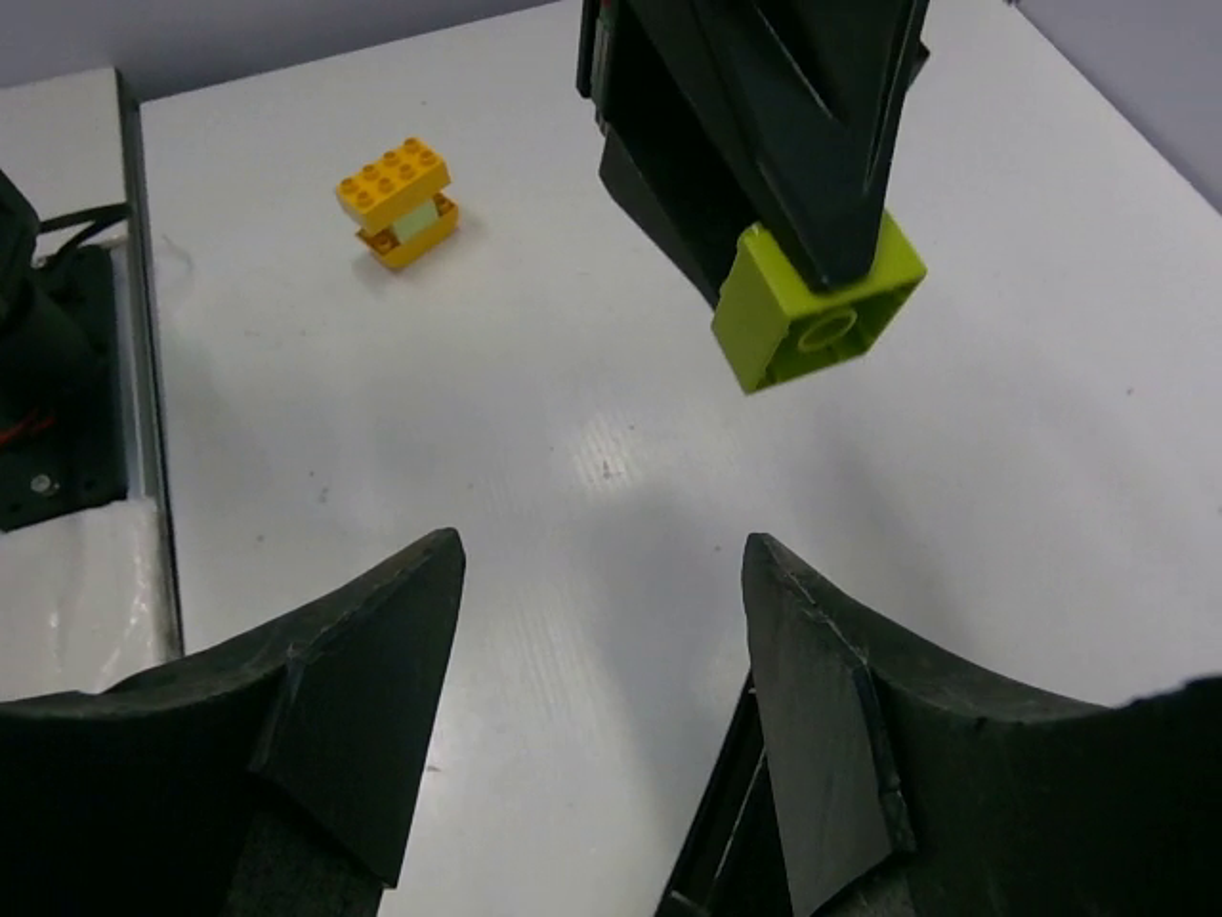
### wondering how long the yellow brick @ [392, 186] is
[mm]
Roughly 65 millimetres at its longest.

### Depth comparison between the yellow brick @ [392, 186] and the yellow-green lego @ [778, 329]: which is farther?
The yellow brick is more distant.

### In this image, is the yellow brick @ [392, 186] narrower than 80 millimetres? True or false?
True.

